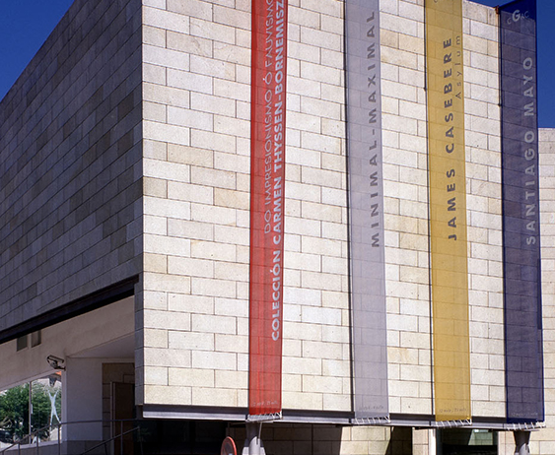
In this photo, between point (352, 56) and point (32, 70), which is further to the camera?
point (32, 70)

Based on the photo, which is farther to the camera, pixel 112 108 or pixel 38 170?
pixel 38 170

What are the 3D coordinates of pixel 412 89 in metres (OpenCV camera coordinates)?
(3.11, -3.19, 23.74)

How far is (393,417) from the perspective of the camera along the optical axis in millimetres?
22307

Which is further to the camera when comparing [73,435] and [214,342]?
[73,435]

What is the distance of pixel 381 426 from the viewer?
24.1 meters

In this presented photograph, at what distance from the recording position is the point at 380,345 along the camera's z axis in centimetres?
2192

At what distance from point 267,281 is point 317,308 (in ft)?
4.56

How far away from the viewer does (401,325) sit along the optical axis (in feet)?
74.4

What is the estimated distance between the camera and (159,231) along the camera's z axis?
19778 mm

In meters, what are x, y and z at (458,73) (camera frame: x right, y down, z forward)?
(4.26, -3.62, 24.16)

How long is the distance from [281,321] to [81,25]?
28.1ft

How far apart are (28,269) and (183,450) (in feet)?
25.3

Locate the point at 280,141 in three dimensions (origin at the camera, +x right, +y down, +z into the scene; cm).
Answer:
(6, -176, 2105)

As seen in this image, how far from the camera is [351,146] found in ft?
73.4

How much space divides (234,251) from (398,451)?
698 centimetres

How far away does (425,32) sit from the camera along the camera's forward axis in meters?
24.2

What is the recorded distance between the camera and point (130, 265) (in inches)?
792

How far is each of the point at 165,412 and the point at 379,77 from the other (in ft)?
28.3

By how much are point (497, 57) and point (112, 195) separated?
33.6 feet

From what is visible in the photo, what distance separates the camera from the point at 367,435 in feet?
78.2
